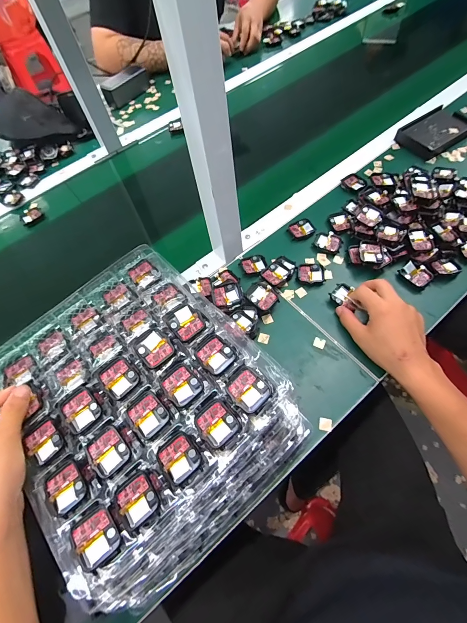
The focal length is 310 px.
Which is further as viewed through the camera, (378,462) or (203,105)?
(378,462)

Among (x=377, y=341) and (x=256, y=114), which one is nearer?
(x=377, y=341)

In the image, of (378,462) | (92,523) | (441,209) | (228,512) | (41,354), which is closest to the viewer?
(92,523)

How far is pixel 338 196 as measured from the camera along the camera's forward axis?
0.592m

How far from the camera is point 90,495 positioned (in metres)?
0.298

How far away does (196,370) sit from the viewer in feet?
1.126

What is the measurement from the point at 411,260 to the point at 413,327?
14.9cm

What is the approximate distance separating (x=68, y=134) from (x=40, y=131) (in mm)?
57

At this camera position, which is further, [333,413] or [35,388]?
[333,413]

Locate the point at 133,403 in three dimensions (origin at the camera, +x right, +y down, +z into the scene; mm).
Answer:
(-108, 101, 332)

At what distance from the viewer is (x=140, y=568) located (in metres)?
0.291

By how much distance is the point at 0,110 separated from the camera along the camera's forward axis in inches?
30.16

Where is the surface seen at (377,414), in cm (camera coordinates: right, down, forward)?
(28.7, 20.6, 60.9)

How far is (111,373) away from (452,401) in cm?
40.9

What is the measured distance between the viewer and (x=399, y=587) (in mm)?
354

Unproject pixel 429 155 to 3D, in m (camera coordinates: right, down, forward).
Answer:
(0.398, -0.318, 0.620)

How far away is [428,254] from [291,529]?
34.85 inches

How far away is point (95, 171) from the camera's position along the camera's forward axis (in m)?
0.732

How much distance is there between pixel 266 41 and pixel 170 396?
1.087m

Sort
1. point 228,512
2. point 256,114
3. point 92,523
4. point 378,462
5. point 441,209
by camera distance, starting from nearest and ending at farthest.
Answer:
point 92,523 < point 228,512 < point 441,209 < point 378,462 < point 256,114

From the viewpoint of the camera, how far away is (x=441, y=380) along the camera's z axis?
1.258 ft

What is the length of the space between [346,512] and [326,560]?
0.101 m

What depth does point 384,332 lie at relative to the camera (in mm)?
402
